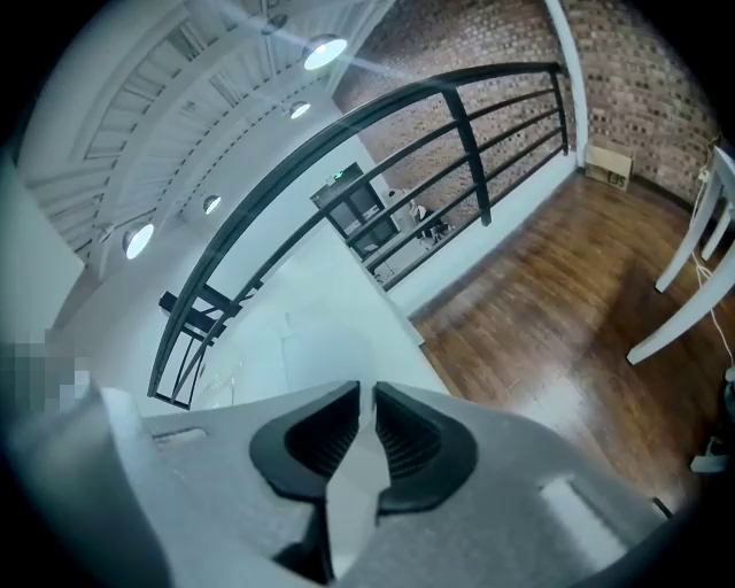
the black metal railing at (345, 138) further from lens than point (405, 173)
No.

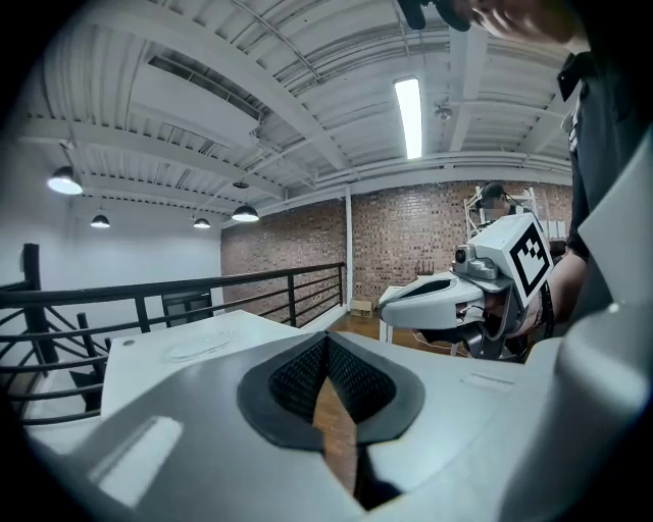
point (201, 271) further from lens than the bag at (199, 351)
Yes.

